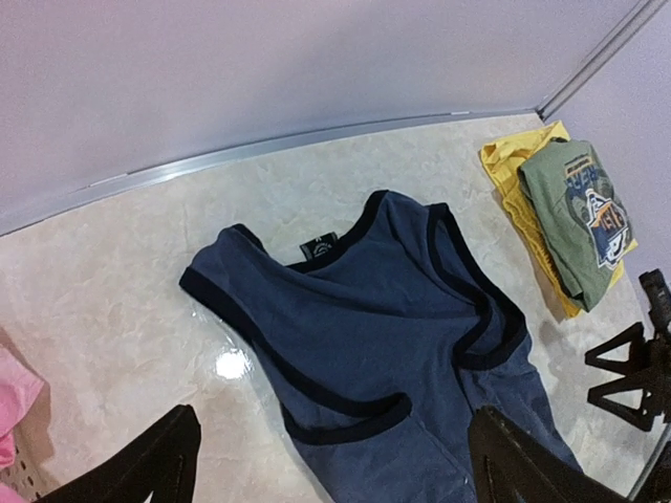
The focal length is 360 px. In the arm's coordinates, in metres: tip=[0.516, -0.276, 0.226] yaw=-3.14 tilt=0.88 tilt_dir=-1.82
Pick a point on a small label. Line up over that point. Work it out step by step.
Small label: pixel (320, 245)
Spot straight below the gripper: (261, 402)
Offset right in the picture ~ 0.050 m
Offset up in the picture ~ 0.156 m
Picture right, in the arm's axes = (cos(yaw), sin(yaw)) = (cos(-3.14), sin(-3.14)) = (-1.000, -0.002)
Picture up, in the arm's axes = (-sin(yaw), cos(yaw)) = (0.002, -1.000)
Move = offset right * picture right + offset up * picture up = 0.050 * (-1.000, -0.002) + 0.156 * (0.002, -1.000) = (-0.050, -0.156) m
Target = tip + move = (0.516, -0.276) + (-0.050, -0.156) = (0.466, -0.432) m
Distance to move = sqrt((-0.050)**2 + (-0.156)**2) = 0.164 m
Lined up before moving (within 0.02 m)? 0.164 >= 0.02, so no
